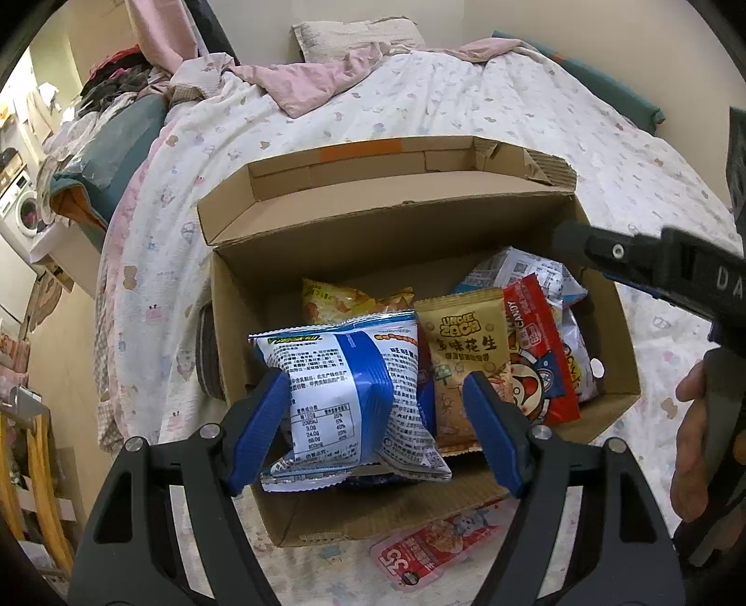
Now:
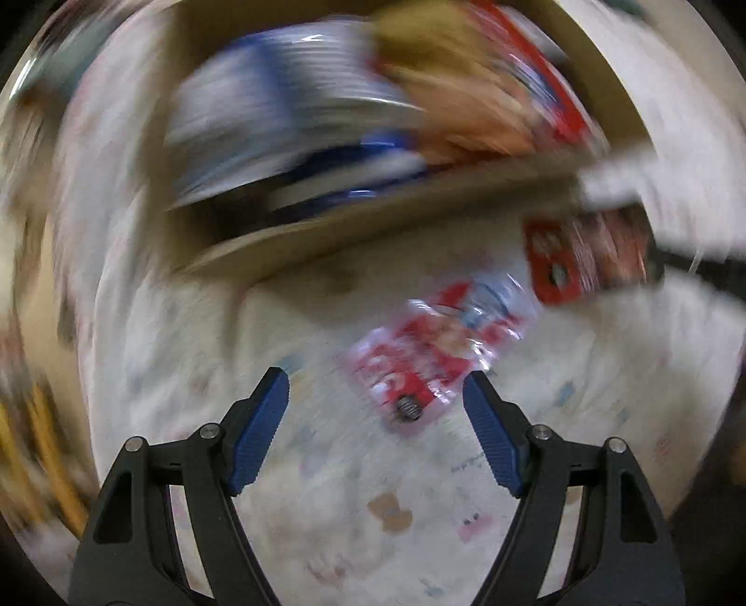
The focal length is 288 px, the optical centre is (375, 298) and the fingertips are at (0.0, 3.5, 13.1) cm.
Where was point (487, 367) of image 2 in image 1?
[466, 556]
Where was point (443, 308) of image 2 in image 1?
[442, 523]
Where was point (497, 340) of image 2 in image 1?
[476, 541]
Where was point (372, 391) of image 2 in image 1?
[388, 568]
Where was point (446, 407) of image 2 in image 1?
[435, 578]
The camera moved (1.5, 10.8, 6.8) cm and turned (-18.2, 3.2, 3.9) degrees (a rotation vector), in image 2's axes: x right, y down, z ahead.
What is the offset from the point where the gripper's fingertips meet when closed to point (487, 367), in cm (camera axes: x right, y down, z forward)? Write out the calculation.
In image 1: (466, 556)
Lens distortion: too large to triangulate
Depth by eye ≈ 14.6 cm
Right of the camera ≈ 6.2 cm
Down from the camera ≈ 3.8 cm
From the fingertips = (right, down, depth) - fingertips = (6.2, 3.8, 14.6) - (0.0, 3.5, 13.1) = (6.2, 0.3, 1.5) cm
If I closed now, would that point be between the fingertips? no
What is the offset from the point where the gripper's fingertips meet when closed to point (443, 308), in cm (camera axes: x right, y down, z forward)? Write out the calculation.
In image 1: (442, 523)
Lens distortion: too large to triangulate
Depth by eye ≈ 15.5 cm
Right of the camera = (x - centre x) * depth / focal length = (443 - 375) * 15.5 / 288 = 3.7 cm
Down from the camera = (y - centre y) * depth / focal length = (308 - 298) * 15.5 / 288 = 0.5 cm
From the fingertips = (right, down, depth) - fingertips = (3.7, 0.5, 15.5) - (0.0, 3.5, 13.1) = (3.7, -3.0, 2.4) cm
If I closed now, would that point be between the fingertips? no
